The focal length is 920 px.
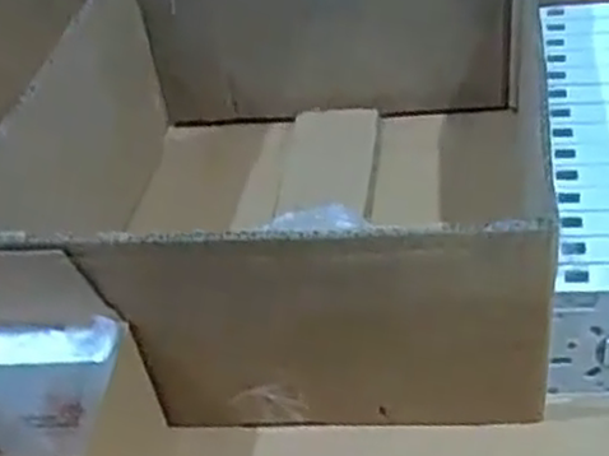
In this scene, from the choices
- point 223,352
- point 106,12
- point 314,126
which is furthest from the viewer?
point 314,126

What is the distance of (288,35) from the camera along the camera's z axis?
2.332 ft

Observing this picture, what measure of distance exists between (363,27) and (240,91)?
113 mm

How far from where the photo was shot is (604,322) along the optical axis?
0.487 m

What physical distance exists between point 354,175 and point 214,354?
0.798 ft

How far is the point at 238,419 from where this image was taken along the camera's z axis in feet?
1.773

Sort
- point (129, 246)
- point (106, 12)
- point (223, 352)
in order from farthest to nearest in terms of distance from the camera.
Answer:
1. point (106, 12)
2. point (223, 352)
3. point (129, 246)

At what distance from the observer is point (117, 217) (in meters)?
0.713

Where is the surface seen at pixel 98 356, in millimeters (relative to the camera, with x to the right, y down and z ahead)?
(-103, 64, 467)

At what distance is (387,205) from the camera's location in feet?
2.194

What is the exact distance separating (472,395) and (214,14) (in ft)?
1.194

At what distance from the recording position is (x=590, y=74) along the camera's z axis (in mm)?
614

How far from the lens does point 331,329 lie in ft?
1.606

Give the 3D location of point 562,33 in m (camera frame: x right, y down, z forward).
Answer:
(0.186, -0.140, 0.655)

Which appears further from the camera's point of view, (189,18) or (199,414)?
(189,18)

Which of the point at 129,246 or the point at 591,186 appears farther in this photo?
the point at 591,186

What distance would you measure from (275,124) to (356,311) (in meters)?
0.322

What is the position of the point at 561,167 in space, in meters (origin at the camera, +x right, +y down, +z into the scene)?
(0.155, -0.037, 0.547)

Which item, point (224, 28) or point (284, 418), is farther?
point (224, 28)

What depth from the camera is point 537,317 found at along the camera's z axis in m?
0.451

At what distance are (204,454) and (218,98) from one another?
314 millimetres

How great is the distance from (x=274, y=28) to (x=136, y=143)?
0.458ft

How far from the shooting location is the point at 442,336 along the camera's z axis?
0.475 m
